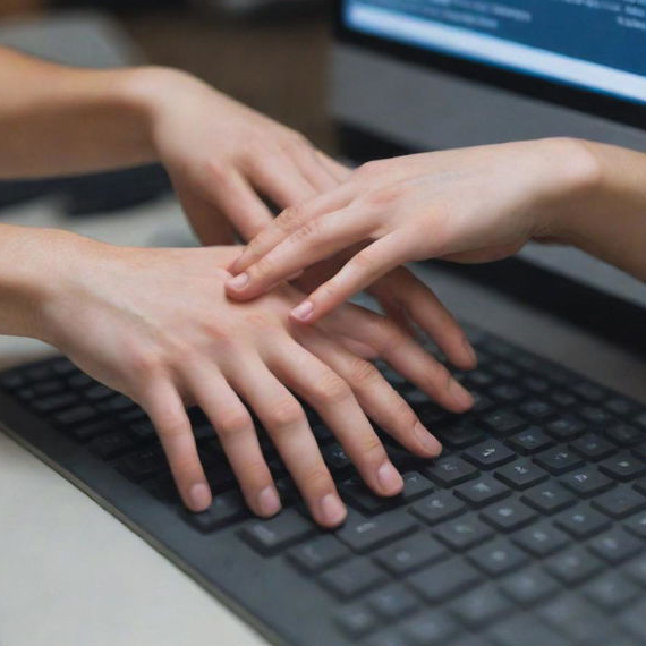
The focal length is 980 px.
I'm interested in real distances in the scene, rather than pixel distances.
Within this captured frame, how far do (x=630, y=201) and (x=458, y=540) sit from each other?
0.72ft

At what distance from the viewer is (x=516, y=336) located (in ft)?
2.01

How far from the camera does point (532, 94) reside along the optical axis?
0.61 meters

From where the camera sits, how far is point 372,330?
19.3 inches

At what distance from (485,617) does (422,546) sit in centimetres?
5

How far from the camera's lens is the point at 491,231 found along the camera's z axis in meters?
0.49

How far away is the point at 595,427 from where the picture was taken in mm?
482

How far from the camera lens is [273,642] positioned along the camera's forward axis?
0.35 metres

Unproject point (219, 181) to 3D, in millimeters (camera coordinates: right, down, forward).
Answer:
(-63, -85, 590)

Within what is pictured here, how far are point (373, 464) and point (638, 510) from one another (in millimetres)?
114

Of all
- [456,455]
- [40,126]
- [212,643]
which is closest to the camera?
[212,643]

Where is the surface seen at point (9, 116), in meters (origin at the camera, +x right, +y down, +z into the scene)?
(-0.23, -0.15, 0.71)

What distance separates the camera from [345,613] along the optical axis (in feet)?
1.16

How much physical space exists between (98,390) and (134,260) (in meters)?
0.08

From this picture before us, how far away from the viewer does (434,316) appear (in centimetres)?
51

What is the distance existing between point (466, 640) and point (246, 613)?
0.08 meters

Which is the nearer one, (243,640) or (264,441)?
(243,640)

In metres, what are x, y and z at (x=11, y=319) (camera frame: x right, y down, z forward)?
(-0.16, 0.00, 0.50)

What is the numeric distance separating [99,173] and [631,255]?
465 mm

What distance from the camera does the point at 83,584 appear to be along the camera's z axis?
0.39 m

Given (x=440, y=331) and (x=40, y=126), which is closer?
(x=440, y=331)

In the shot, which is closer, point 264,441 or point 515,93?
point 264,441

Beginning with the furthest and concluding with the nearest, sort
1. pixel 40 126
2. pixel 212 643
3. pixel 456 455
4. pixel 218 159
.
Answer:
1. pixel 40 126
2. pixel 218 159
3. pixel 456 455
4. pixel 212 643
